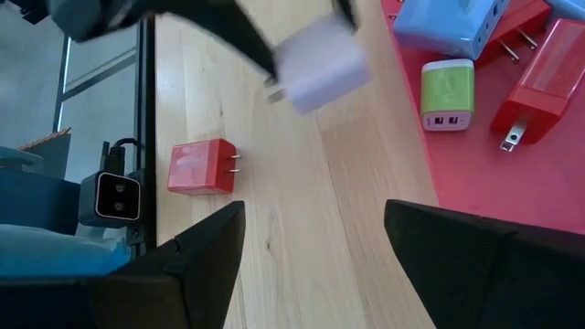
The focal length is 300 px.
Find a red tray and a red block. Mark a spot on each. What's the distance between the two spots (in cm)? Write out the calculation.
Red tray: at (521, 186), depth ≈ 18.9 cm
Red block: at (202, 159), depth ≈ 26.7 cm
Offset across the image ≈ 22.8 cm
Depth offset = 26.7 - 18.9 = 7.8 cm
Total distance = √(offset across the image² + depth offset²) = √(22.8² + 7.8²) = 24.1 cm
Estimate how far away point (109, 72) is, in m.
1.80
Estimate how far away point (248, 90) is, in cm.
30.4
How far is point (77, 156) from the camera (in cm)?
168.6
